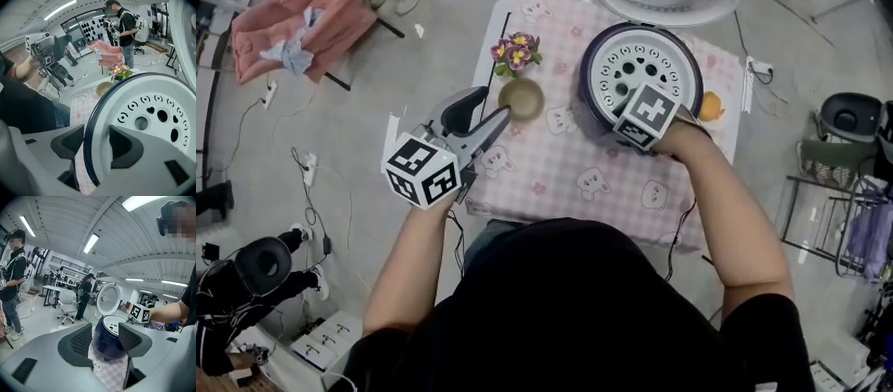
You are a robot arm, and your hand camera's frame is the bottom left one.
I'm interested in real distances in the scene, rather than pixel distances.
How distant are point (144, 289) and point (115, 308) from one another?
5046 millimetres

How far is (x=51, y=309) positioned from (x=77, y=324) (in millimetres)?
1148

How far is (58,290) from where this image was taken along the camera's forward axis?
72.03 inches

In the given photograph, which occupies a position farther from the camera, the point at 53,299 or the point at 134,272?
the point at 134,272

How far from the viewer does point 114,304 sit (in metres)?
0.50

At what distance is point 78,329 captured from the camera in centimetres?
7.1

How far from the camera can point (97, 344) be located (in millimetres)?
278

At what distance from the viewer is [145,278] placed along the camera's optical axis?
296.5 cm

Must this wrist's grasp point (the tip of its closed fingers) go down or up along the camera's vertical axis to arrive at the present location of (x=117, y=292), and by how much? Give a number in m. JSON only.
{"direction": "up", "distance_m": 0.071}

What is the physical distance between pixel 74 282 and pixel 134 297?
474.6 cm

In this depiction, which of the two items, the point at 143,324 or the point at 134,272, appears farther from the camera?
the point at 134,272

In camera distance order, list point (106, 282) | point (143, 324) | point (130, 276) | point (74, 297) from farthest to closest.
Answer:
point (106, 282), point (130, 276), point (74, 297), point (143, 324)

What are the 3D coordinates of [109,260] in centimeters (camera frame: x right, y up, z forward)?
(55.4, 160.5, 253.4)

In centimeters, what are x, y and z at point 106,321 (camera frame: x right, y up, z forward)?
(6.4, -20.6, 39.8)

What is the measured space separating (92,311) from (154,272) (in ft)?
12.25

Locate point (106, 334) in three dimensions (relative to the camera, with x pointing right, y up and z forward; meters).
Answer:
(0.038, -0.209, 0.257)

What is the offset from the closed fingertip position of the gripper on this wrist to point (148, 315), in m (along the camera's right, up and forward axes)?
(0.208, -0.043, 0.090)

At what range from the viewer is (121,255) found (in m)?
2.13

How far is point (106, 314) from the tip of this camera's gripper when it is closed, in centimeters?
35.6

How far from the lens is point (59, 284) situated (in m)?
3.44

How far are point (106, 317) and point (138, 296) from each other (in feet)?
16.72

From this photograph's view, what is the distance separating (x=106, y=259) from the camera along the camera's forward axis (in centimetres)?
293.3

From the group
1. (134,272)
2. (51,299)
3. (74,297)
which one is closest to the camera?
(74,297)

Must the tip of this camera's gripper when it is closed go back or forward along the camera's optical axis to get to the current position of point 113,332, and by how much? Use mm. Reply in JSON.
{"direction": "forward", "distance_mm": 156}

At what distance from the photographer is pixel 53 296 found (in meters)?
2.69

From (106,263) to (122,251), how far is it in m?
1.58
